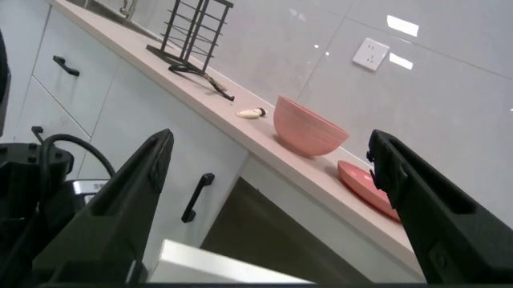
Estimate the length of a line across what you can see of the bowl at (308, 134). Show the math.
Physical size ≈ 12.2 cm
Endpoints: (274, 115), (334, 149)
Apparent size = √((334 − 274)² + (149 − 115)²) = 69 px
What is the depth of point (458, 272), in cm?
6.8
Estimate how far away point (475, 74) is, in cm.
70.7
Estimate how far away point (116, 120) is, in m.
0.596
